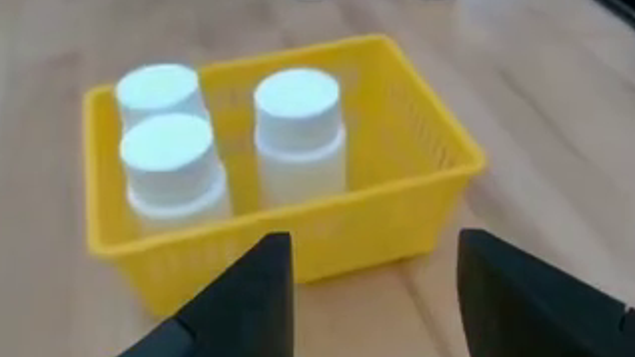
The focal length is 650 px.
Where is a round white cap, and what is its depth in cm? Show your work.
Pixel: (298, 92)
Edges: (257, 112), (340, 107)
Apparent size = √((340 - 257)² + (112 - 107)²) = 83 px
Physical size ≈ 3.3 cm
Depth = focal length × physical size / apparent size = 650 × 3.3 / 83 = 25.8 cm
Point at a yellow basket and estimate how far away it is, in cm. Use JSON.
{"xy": [356, 230], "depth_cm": 25.2}
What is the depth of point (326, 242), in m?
0.25
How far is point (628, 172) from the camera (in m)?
0.32
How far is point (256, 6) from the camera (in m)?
0.49
